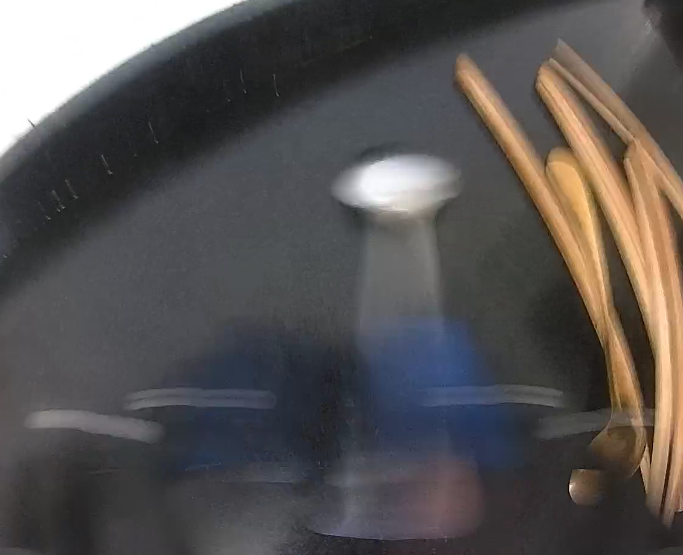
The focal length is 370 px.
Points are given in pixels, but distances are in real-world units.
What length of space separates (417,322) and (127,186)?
0.176m

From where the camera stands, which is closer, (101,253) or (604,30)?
(101,253)

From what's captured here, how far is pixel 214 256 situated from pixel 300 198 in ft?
0.172

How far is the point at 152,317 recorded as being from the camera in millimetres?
169

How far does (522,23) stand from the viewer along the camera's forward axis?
230 millimetres

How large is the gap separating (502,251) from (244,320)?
0.132 m

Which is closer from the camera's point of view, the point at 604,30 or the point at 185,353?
the point at 185,353

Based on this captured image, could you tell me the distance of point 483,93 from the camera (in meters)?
0.206

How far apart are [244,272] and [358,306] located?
56 millimetres

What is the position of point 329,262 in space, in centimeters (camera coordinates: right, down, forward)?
(-0.6, -0.7, 17.7)

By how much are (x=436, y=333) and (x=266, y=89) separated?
170 mm

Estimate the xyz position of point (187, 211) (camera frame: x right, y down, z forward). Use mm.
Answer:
(-82, -33, 183)

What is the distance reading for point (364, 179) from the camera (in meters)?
0.188

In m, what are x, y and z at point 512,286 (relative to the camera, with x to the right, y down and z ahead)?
(0.086, 0.006, 0.174)

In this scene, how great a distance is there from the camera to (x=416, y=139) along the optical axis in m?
0.195

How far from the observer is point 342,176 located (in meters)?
0.189

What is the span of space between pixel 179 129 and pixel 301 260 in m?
0.113

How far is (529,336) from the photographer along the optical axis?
6.53 inches

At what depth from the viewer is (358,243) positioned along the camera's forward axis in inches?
7.08

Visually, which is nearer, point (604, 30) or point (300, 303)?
point (300, 303)

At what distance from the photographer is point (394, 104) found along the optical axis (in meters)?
0.202
